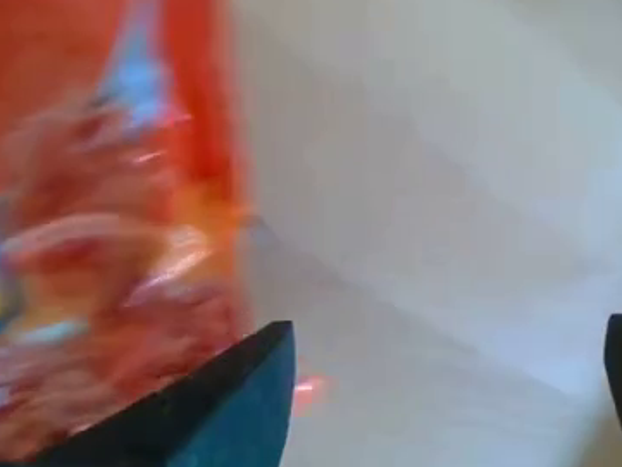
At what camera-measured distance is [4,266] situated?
10.7cm

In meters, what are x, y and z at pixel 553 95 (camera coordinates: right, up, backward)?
(0.077, 0.044, -0.169)

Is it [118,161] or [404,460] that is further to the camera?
[404,460]

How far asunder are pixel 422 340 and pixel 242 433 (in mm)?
103

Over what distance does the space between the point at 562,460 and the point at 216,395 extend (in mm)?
159

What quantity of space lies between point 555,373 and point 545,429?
2.0 centimetres

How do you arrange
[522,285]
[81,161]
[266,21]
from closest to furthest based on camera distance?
1. [81,161]
2. [266,21]
3. [522,285]

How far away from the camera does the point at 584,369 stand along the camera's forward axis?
0.595 ft

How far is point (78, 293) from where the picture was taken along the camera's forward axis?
11.1cm

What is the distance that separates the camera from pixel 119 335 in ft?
0.375

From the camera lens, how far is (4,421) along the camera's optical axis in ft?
0.357

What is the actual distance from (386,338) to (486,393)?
4.1 cm

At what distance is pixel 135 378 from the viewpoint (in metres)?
0.115

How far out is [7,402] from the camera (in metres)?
0.109

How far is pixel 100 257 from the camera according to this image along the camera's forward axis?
0.111 metres

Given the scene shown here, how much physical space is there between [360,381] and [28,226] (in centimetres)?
10.0

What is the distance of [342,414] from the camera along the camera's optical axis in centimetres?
16.8

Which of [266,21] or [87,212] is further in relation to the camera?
[266,21]

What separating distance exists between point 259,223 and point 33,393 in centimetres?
6.9

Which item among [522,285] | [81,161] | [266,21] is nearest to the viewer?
[81,161]

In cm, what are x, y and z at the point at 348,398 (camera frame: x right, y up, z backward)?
(1.2, -5.0, -16.7)

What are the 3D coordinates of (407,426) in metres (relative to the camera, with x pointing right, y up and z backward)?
(0.031, -0.061, -0.172)
